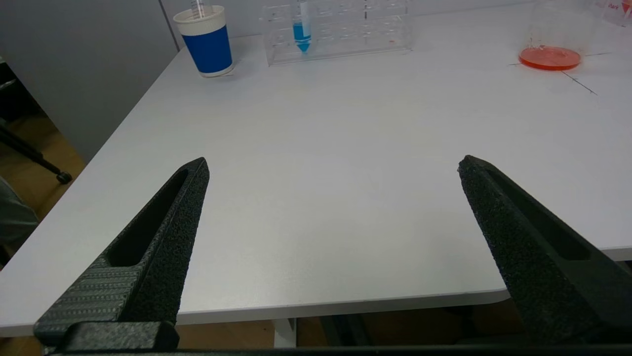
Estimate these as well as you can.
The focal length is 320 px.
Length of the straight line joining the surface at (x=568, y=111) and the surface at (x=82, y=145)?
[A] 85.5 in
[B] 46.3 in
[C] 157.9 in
[B] 46.3 in
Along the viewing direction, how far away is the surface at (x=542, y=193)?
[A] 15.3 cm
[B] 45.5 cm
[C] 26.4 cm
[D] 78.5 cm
[C] 26.4 cm
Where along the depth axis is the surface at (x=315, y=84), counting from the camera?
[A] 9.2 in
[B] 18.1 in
[B] 18.1 in
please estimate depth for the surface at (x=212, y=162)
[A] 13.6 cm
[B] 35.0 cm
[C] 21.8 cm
[B] 35.0 cm
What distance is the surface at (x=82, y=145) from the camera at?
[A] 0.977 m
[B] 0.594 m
[A] 0.977 m
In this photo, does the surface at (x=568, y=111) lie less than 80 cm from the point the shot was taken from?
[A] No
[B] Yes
[B] Yes
